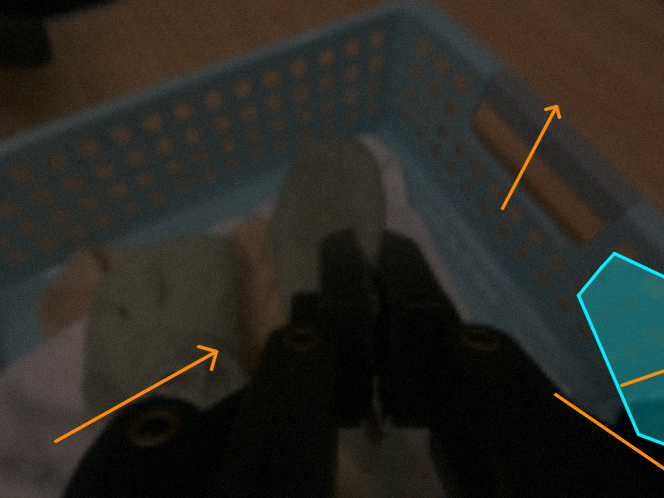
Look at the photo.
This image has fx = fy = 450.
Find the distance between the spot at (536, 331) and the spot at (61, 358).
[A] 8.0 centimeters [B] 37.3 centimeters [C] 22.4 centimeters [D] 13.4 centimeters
C

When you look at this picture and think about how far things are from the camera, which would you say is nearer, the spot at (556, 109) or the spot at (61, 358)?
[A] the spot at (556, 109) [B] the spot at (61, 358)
B

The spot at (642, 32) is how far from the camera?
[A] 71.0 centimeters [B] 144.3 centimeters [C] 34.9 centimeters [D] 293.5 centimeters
C

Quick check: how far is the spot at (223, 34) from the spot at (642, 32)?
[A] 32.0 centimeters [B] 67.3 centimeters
A

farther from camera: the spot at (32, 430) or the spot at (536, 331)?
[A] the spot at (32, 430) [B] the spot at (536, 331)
B

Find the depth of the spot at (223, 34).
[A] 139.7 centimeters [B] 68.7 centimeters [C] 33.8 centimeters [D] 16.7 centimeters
C

